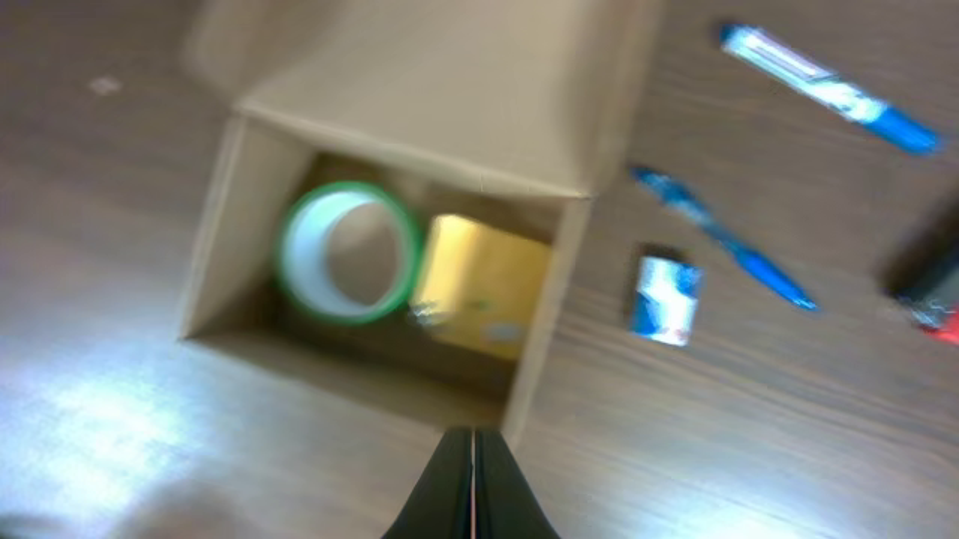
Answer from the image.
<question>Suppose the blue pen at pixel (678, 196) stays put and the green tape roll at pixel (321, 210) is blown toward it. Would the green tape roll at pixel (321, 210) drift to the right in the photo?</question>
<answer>Yes.</answer>
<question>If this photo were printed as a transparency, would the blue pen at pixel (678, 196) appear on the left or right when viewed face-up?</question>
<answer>Right.</answer>
